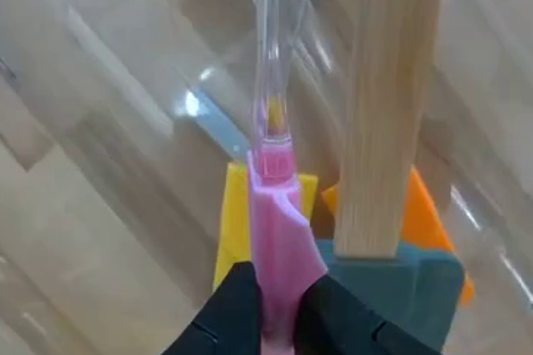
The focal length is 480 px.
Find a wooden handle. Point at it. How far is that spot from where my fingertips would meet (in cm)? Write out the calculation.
Where the fingertips would meet: at (284, 288), depth ≈ 10.9 cm
Wooden handle: at (391, 79), depth ≈ 10.7 cm
Forward = object depth - fingertip depth = 10.7 - 10.9 = -0.2 cm
Right of the fingertips ≈ 2.4 cm
Down from the fingertips ≈ -4.7 cm
Total distance = sqrt(forward^2 + right^2 + down^2) = sqrt((-0.2)^2 + 2.4^2 + (-4.7)^2) = 5.3 cm
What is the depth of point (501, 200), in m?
0.169
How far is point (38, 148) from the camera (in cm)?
18.6
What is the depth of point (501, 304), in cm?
17.8
